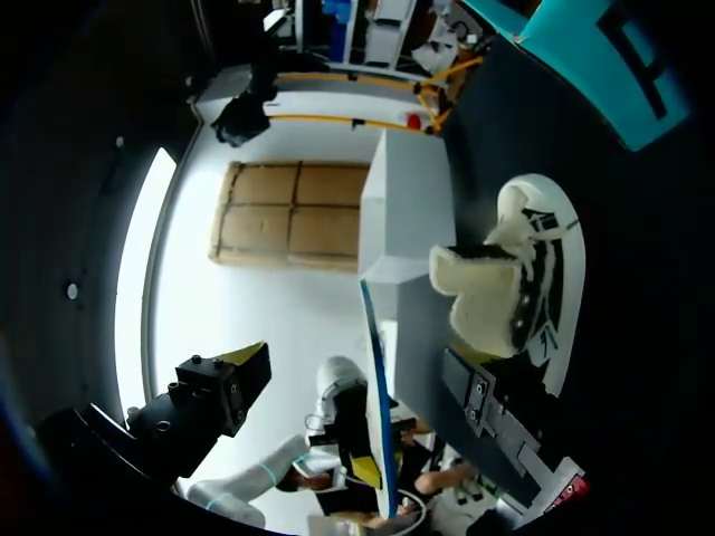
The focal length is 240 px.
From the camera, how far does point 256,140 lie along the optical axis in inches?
69.78

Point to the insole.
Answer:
(377, 393)

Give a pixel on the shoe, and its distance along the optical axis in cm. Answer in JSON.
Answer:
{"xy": [524, 293], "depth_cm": 14.6}

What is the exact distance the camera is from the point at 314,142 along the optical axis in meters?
1.794

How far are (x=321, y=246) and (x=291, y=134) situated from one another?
112.3 cm

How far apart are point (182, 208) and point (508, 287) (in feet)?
7.195

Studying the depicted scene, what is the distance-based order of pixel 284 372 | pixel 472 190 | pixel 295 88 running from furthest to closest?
pixel 295 88, pixel 284 372, pixel 472 190

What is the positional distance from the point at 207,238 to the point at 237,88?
1.496 meters

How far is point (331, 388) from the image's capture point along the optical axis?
337 mm

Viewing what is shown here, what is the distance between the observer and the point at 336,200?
1585 mm

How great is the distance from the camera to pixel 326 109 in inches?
72.87

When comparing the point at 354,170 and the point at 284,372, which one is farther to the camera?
the point at 354,170

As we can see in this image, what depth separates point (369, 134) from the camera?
6.021 ft

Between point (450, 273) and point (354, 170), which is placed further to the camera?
point (354, 170)

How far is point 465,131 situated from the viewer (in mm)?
367

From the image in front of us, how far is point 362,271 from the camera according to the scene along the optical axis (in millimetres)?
733

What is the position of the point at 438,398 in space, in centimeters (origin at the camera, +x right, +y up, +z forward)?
(16.6, -27.3, 40.7)

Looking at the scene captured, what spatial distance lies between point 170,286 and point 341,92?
217.5 centimetres

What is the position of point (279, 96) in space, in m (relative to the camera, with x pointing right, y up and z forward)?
(-0.701, 1.522, 1.664)
